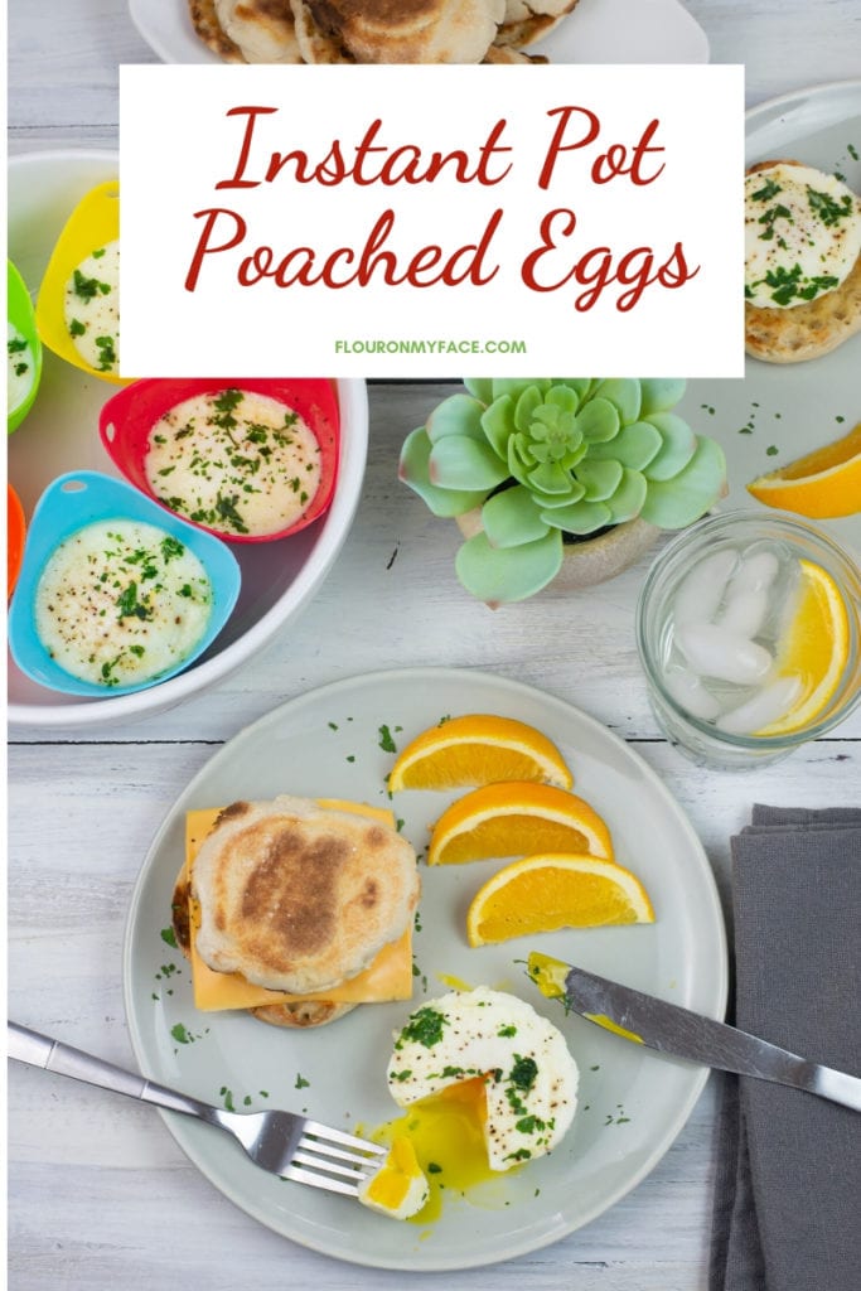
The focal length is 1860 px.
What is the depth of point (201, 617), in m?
0.744
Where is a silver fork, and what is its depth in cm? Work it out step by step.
Position in the image: (251, 1128)
Edge pixels: (10, 1038), (372, 1173)
Apparent size = √((372 − 10)² + (1173 − 1038)²) = 386 px
Physical size ≈ 15.3 cm
Distance = focal length × physical size ÷ apparent size = 1860 × 15.3 ÷ 386 = 73.7 cm
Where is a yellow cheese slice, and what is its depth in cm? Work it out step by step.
Position in the image: (250, 994)
Edge pixels: (190, 907), (412, 984)
Apparent size = √((412 − 190)² + (984 − 907)²) = 235 px
Physical size ≈ 9.3 cm
Distance = focal length × physical size ÷ apparent size = 1860 × 9.3 ÷ 235 = 73.6 cm
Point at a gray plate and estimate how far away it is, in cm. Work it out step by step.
Position in the image: (362, 1040)
Edge pixels: (325, 1252), (542, 695)
Apparent size = √((542 − 325)² + (1252 − 695)²) = 598 px
Physical size ≈ 24.1 cm
Distance = focal length × physical size ÷ apparent size = 1860 × 24.1 ÷ 598 = 75.0 cm
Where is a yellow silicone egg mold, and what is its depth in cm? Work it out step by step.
Position in the image: (67, 260)
Edge pixels: (59, 356), (98, 184)
Apparent size = √((98 − 59)² + (356 − 184)²) = 176 px
Physical size ≈ 7.1 cm
Distance = focal length × physical size ÷ apparent size = 1860 × 7.1 ÷ 176 = 75.0 cm
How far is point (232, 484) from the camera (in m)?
0.749
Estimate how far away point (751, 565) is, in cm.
74.6
